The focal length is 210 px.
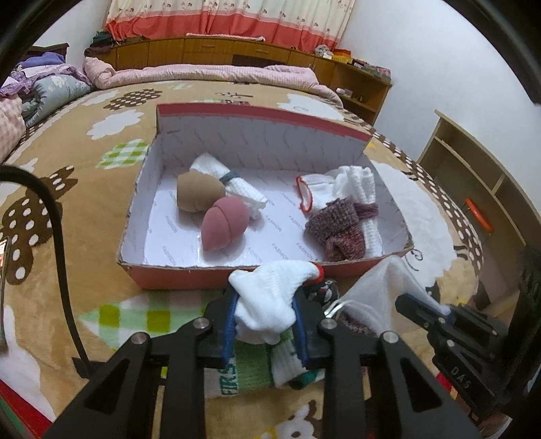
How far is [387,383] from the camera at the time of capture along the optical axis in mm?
45

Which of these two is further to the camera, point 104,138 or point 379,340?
point 104,138

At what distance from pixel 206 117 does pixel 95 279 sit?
0.199 m

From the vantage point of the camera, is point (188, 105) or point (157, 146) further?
point (157, 146)

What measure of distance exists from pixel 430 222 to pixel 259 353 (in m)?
0.402

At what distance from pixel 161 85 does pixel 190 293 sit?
905 mm

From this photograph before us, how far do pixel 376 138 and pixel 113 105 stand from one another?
0.922 meters

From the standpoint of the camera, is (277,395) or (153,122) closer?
(277,395)

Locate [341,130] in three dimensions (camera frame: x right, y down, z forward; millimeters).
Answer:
(101, -128, 227)

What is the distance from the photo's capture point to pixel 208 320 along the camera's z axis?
0.079 meters

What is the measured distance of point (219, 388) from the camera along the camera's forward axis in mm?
107

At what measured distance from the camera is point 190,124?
0.199 m

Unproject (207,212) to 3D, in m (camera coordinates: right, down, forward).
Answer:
(-0.046, -0.015, 0.172)

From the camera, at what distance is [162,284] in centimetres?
14.4

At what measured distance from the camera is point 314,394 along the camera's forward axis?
0.136 metres

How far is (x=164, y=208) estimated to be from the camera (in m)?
0.203

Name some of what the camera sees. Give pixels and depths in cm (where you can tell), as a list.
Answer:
- open shelf (473,175)
- tan sock ball (200,192): 18.2 cm
- red shoebox (189,275): 13.4 cm
- pink sock ball (225,228): 16.9 cm
- maroon knit sock (335,228): 18.7 cm
- rolled white cloth (233,182): 20.8 cm

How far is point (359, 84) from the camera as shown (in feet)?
5.219
